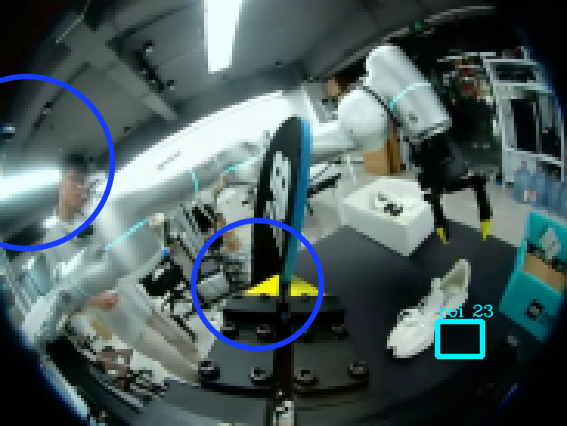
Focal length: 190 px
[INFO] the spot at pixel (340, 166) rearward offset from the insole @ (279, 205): 4.7 m.
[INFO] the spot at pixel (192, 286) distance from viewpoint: 1.7 m.
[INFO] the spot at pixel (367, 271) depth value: 0.6 m.
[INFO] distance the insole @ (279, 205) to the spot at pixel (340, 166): 5.1 m.
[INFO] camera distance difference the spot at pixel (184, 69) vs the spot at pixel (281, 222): 2.3 m.
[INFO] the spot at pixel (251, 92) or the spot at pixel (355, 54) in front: The spot at pixel (355, 54).
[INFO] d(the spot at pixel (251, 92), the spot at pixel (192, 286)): 4.5 m.
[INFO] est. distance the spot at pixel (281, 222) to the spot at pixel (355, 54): 4.7 m.
